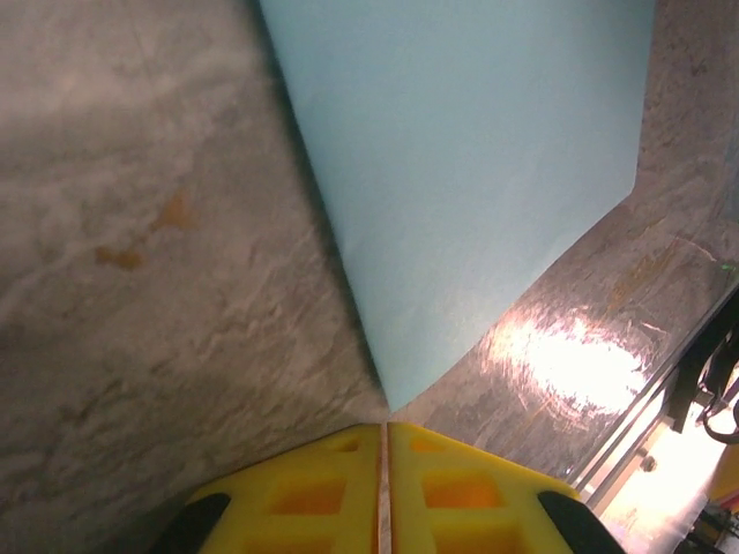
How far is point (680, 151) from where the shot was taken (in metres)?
0.14

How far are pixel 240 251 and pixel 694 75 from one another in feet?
0.47

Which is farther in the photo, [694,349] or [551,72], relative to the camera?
[694,349]

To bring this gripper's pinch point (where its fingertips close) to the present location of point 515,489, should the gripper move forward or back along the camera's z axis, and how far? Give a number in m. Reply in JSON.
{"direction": "back", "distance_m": 0.029}

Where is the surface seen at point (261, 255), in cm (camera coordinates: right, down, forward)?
(-1.6, -0.3, 6.2)

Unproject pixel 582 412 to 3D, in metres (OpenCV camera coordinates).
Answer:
(0.080, 0.052, 0.174)

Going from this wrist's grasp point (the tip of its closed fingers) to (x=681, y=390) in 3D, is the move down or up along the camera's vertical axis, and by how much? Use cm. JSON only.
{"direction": "down", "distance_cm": 3.3}

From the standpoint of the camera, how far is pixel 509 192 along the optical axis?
3.67 inches

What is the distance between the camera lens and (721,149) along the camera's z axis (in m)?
0.17

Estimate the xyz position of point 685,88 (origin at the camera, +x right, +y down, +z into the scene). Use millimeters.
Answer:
(90, -55, 131)

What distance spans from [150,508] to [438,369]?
0.06 meters

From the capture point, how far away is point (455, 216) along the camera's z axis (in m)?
0.09

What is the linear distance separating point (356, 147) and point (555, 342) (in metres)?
0.10

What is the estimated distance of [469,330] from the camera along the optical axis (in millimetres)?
101

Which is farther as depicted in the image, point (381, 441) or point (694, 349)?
point (694, 349)

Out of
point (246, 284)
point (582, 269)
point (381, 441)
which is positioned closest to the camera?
point (246, 284)

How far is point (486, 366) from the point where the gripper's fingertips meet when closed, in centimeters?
3.5

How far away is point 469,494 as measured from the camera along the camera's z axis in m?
0.07

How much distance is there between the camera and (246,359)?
66mm

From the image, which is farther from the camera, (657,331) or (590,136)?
(657,331)

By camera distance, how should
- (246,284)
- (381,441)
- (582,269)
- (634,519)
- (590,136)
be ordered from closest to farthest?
1. (246,284)
2. (381,441)
3. (590,136)
4. (582,269)
5. (634,519)

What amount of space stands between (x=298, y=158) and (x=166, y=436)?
0.04 meters

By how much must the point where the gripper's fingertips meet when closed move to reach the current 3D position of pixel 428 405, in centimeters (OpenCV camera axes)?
(1.1, -0.6, 0.8)

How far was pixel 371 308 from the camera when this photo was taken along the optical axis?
7.9 cm

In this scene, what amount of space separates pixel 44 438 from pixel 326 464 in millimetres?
38

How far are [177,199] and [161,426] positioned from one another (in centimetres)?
3.1

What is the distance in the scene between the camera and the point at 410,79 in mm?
67
